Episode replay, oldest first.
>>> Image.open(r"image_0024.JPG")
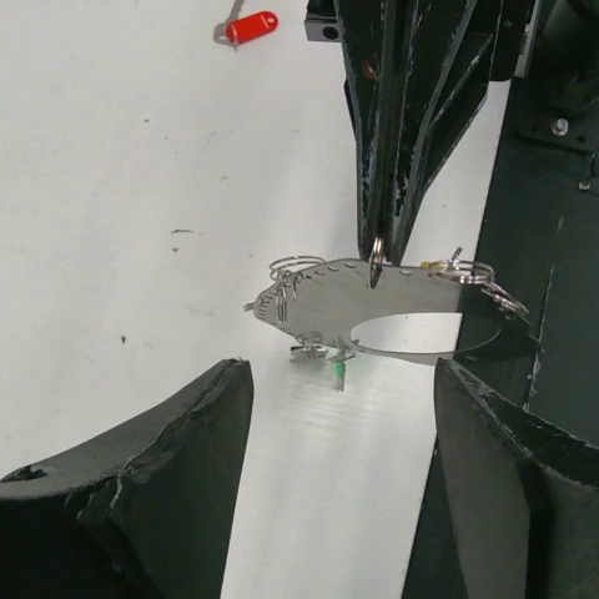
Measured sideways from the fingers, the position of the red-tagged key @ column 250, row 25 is 8.5 cm to the left.
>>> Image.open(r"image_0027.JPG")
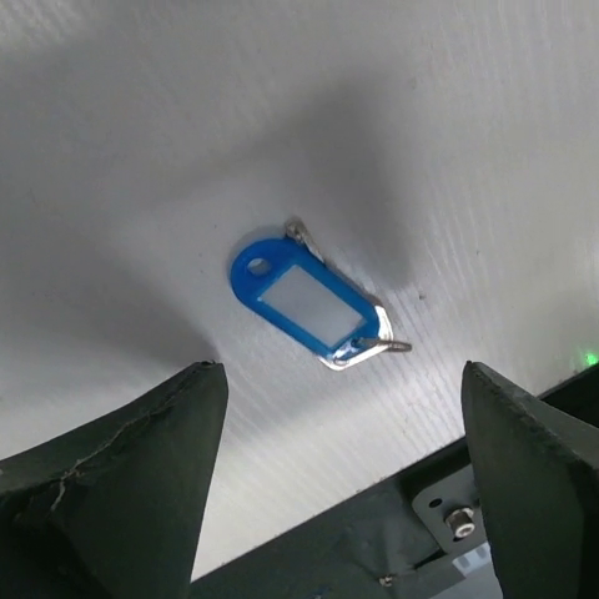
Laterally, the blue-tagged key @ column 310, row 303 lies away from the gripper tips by 0.9 cm to the left.
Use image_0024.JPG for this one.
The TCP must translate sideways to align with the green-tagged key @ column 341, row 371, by 0.4 cm to the left.
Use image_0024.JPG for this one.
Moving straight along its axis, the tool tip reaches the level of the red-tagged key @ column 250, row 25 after 40.7 cm.
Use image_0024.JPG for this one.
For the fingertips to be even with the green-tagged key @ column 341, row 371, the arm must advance 14.3 cm.
